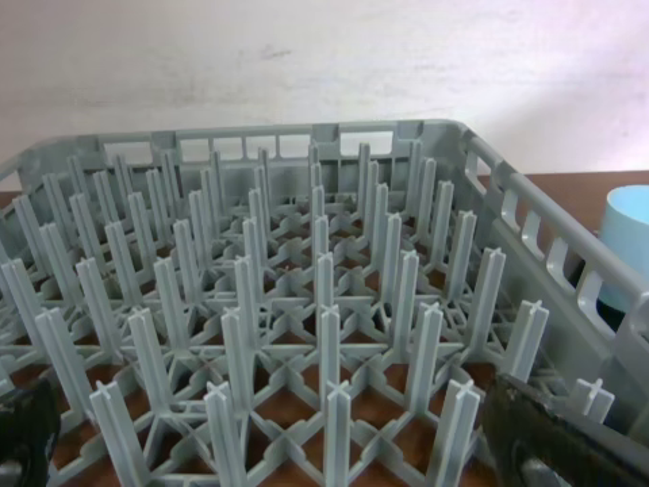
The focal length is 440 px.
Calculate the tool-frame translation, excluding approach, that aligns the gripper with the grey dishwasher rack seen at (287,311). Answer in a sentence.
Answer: Move 10 mm to the right and 126 mm down.
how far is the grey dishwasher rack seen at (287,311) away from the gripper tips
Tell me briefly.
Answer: 249 mm away.
